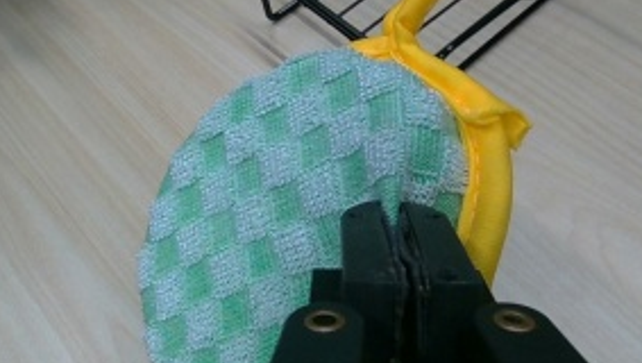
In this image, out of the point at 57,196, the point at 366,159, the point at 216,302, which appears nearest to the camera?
the point at 366,159

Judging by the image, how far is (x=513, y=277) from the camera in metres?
0.216

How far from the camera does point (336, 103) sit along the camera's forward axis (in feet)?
0.448

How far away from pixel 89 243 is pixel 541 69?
0.837 feet

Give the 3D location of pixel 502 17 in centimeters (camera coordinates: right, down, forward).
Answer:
(10.7, -9.7, 29.1)

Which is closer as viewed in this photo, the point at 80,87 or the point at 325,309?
the point at 325,309

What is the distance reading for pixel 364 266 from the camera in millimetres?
81

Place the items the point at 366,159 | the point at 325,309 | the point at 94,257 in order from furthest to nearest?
the point at 94,257 → the point at 366,159 → the point at 325,309

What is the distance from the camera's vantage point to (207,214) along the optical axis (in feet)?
0.529

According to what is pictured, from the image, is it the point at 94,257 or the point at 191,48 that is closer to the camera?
the point at 94,257

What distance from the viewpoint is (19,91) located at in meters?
0.304

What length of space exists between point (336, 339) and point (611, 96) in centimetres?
25.3

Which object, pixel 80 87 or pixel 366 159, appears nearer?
pixel 366 159

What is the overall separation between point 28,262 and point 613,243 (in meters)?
0.280

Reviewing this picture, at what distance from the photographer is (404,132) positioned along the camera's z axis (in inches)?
4.66

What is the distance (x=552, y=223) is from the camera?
0.226m

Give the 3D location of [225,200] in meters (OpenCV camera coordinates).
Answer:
(-0.030, 0.006, 0.157)

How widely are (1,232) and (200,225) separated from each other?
157mm

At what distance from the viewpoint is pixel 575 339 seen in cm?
20.0

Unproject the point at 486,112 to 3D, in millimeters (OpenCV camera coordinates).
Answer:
(46, -19, 136)

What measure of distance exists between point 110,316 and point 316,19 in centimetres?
20.3

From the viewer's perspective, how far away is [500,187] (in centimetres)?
12.7

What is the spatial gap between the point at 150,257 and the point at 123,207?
0.316ft
